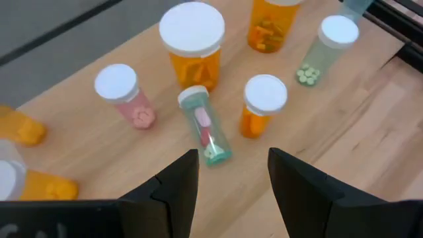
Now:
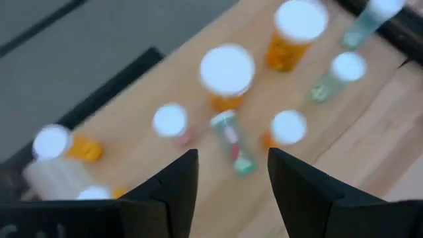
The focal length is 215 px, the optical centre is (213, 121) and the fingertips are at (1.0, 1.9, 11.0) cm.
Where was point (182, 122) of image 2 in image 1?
[132, 84]
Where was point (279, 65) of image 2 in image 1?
[262, 45]
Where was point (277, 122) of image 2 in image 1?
[251, 86]
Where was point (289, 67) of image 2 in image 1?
[273, 48]
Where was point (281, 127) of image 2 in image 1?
[257, 92]
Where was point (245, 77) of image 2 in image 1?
[214, 34]
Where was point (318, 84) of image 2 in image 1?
[305, 65]
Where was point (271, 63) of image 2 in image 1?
[254, 43]
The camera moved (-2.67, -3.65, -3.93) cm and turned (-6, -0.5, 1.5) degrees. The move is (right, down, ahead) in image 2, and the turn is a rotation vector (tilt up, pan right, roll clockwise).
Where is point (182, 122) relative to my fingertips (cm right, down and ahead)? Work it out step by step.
Same point in image 1: (132, 84)
Lens distortion: small
With the camera's turn undone = (132, 84) rotated by (6, 0.5, -1.5) degrees = (131, 63)
Disparity in y = 63 - 122 = -59 px
Pixels from centre = 63 - 121 = -58 px
Depth = (focal length · move down - pixels from centre · move ahead) / disparity = (215 · (-3.65) - (-58) · (-3.93)) / (-59) = (-784.75 - 227.94) / (-59) = -1012.69 / (-59) = 17.2 cm
Right of the camera = (x - centre x) · depth / focal length = (182 - 213) · 17.2 / 215 = -2.5 cm
Down from the camera = (y - centre y) · depth / focal length = (122 - 121) · 17.2 / 215 = 0.1 cm
Offset = (right, down, depth) - fingertips = (-2.5, 0.1, 17.2) - (1.0, 1.9, 11.0) = (-3.5, -1.8, 6.2) cm
If I closed now, would that point be between the fingertips? no
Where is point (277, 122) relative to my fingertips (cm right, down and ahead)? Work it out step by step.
Same point in image 1: (251, 86)
Lens distortion: small
With the camera's turn undone = (251, 86) rotated by (6, 0.5, -1.5) degrees = (253, 61)
Disparity in y = 61 - 122 = -61 px
Pixels from centre = 61 - 121 = -60 px
Depth = (focal length · move down - pixels from centre · move ahead) / disparity = (215 · (-3.65) - (-60) · (-3.93)) / (-61) = (-784.75 - 235.8) / (-61) = -1020.55 / (-61) = 16.7 cm
Right of the camera = (x - centre x) · depth / focal length = (277 - 213) · 16.7 / 215 = 5.0 cm
Down from the camera = (y - centre y) · depth / focal length = (122 - 121) · 16.7 / 215 = 0.1 cm
Offset = (right, down, depth) - fingertips = (5.0, 0.1, 16.7) - (1.0, 1.9, 11.0) = (4.0, -1.8, 5.7) cm
If I closed now, would that point be between the fingertips? no
